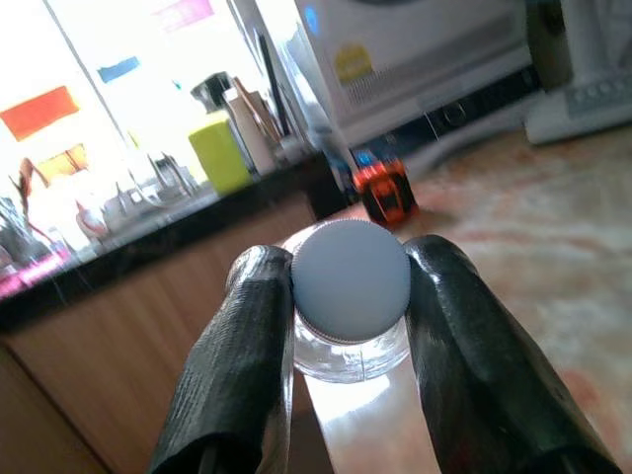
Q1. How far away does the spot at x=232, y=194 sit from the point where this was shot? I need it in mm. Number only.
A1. 1061

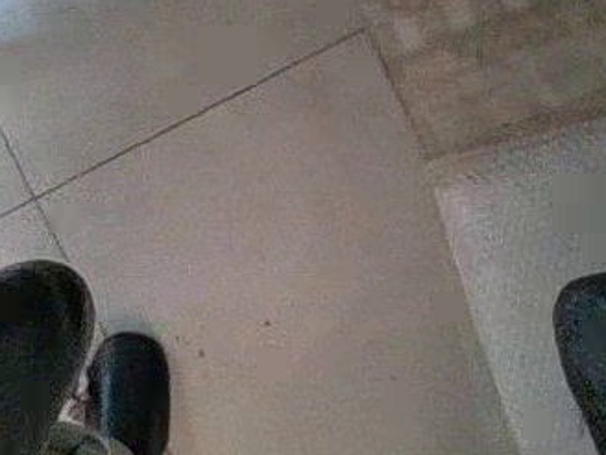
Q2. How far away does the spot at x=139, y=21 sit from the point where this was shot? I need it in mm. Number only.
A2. 647

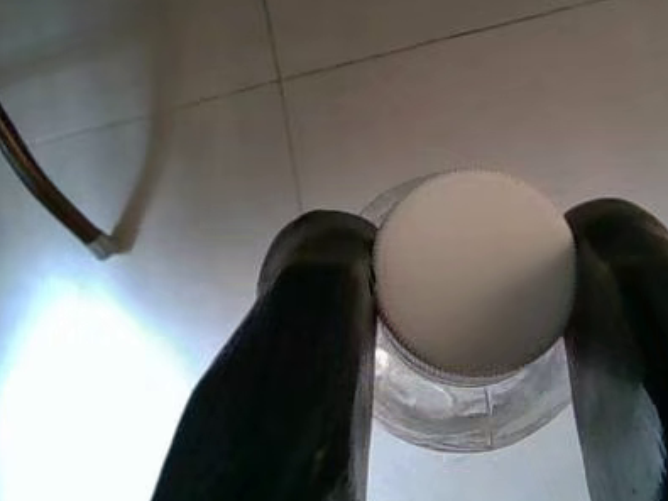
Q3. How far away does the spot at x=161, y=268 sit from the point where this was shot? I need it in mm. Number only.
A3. 754

